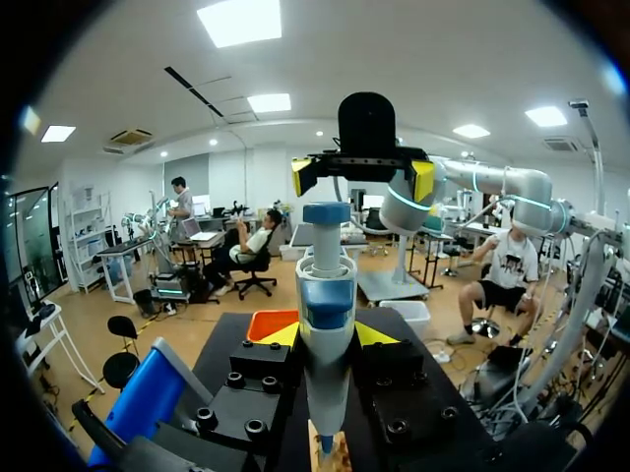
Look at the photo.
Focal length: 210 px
Looking at this photo, is the surface at <293, 126> or the pipette located at <326, 305> farther from where the picture was taken? Answer in a sentence.
=> In this photo, of the surface at <293, 126> and the pipette located at <326, 305>, the more distant one is the surface at <293, 126>.
Measure how far the pipette located at <326, 305> and the surface at <196, 189> are from each other. Answer in a sentence.
=> In the real scene, the pipette located at <326, 305> and the surface at <196, 189> are separated by 6.08 m, point to point.
When you look at this picture and think about how far things are from the camera, which would you say is nearer, the surface at <347, 79> or the surface at <318, 89>? Answer in a sentence.
=> Of the surface at <347, 79> and the surface at <318, 89>, the one in front from the camera's view is the surface at <347, 79>.
Pick the nearer of the surface at <258, 76> and the surface at <196, 189>. Answer in a sentence.
=> Depth-wise, of the surface at <258, 76> and the surface at <196, 189>, the nearer is the surface at <258, 76>.
